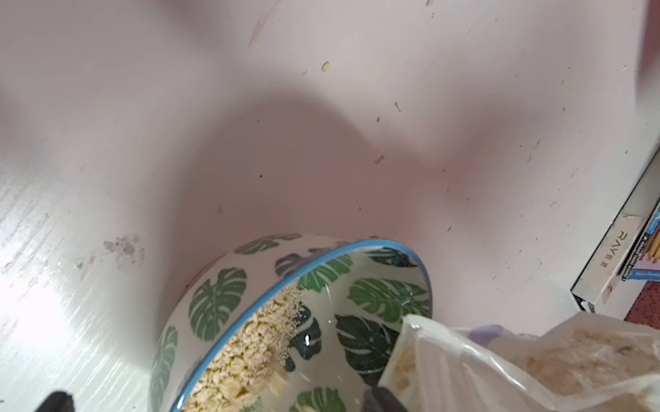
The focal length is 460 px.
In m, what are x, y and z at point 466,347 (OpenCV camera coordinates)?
(0.037, 0.038, 0.153)

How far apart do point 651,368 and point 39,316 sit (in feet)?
0.630

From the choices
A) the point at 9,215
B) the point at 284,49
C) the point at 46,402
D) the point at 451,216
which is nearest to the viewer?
the point at 46,402

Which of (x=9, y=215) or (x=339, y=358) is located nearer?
(x=9, y=215)

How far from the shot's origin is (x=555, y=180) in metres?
0.394

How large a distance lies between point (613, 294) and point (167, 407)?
0.572m

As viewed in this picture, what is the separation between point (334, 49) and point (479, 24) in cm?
9.7

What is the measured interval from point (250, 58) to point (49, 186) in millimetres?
78

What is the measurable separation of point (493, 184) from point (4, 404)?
0.949 ft

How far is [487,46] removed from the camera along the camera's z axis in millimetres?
257

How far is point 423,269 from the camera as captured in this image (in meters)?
0.179

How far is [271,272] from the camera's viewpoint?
137 mm

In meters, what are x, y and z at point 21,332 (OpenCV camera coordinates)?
(-0.100, 0.039, 0.135)

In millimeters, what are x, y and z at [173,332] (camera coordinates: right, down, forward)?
(-50, 37, 142)

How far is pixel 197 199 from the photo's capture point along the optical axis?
16.3 centimetres

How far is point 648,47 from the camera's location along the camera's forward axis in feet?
1.350

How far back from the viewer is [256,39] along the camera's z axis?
154mm

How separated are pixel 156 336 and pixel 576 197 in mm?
378

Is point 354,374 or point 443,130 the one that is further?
point 443,130

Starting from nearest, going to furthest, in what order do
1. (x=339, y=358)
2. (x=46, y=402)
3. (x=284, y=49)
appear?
(x=46, y=402) < (x=284, y=49) < (x=339, y=358)

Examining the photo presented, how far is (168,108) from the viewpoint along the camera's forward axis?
140mm

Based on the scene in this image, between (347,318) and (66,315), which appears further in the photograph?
(347,318)

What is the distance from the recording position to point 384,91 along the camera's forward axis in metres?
0.214
